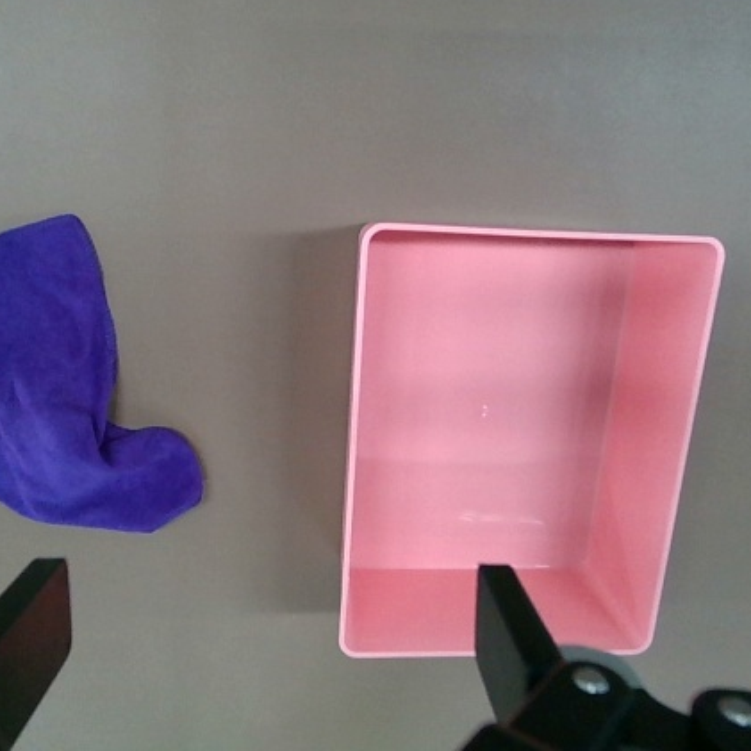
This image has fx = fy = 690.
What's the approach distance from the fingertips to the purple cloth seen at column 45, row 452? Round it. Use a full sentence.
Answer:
Along where the gripper points, the separation between its tips and the purple cloth is 0.36 meters.
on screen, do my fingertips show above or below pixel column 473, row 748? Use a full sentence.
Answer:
The fingertips appear above pixel column 473, row 748 in the picture.
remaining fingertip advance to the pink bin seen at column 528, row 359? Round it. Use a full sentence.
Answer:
Depth-wise, along the approach, the pink bin lies in front of the fingers by 0.40 meters.
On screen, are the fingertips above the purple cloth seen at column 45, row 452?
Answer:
No.
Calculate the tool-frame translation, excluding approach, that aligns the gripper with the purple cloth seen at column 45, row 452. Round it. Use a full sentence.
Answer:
The alignment correction needed for the purple cloth seen at column 45, row 452 in the end effector's frame is 0.20 meters left and 0.08 meters down.
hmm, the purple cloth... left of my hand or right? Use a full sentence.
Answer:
To center on the purple cloth, the arm must translate left.
